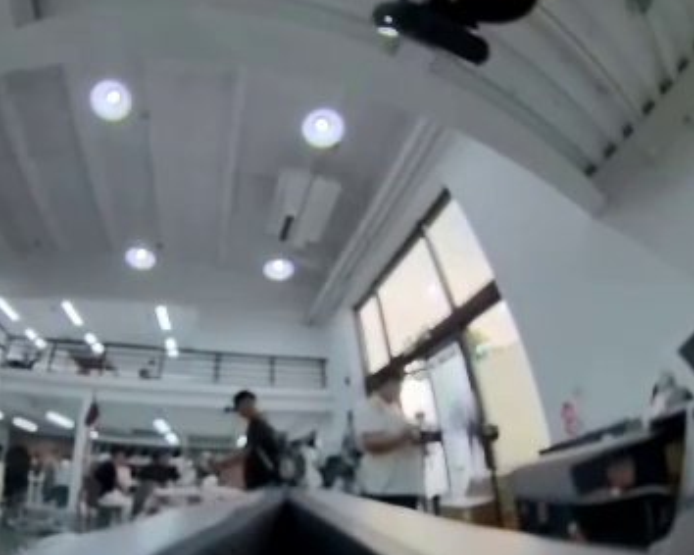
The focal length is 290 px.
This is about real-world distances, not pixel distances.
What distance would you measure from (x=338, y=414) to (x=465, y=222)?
14.217ft

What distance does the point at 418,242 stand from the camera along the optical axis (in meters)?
5.069

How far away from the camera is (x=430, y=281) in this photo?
4.604 metres

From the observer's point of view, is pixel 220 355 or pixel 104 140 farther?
pixel 220 355

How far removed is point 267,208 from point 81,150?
3.770m

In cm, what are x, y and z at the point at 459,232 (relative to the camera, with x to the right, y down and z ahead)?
(157.1, -65.3, 421.9)

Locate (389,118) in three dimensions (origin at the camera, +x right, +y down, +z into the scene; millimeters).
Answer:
(754, -2637, 4899)

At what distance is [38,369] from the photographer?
3.737 meters

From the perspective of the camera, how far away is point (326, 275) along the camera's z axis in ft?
23.987

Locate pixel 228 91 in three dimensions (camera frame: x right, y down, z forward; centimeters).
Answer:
(-168.7, -301.5, 419.7)

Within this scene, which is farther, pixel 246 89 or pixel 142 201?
pixel 142 201

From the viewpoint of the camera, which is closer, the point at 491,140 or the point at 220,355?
the point at 491,140

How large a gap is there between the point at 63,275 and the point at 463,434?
27.683 feet

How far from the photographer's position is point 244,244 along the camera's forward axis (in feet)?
21.330

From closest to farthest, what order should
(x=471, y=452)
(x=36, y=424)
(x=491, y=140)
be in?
(x=491, y=140) → (x=471, y=452) → (x=36, y=424)

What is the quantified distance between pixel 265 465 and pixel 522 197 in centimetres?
348.3

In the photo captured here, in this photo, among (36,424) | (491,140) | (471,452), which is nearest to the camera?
(491,140)

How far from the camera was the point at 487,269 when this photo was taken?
365.4 centimetres

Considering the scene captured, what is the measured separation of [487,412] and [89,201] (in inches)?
305.50

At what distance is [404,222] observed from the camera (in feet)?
16.404

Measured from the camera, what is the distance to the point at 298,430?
6.804 m

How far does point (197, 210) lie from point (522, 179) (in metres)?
5.531

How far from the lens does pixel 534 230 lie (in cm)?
284.0
